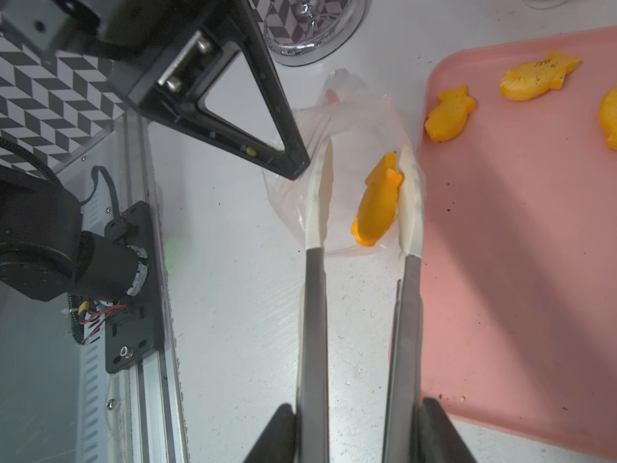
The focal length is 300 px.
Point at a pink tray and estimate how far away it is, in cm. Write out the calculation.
Pixel: (587, 276)
Opposite edges: (585, 32), (585, 451)
Span in the image = 451 - 32 = 419 px
Physical span ≈ 31.0 cm
Distance from the camera = focal length · physical span / span in the image = 300 · 31.0 / 419 = 22.2 cm
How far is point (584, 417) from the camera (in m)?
0.183
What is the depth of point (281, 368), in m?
0.266
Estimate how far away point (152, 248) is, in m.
0.364
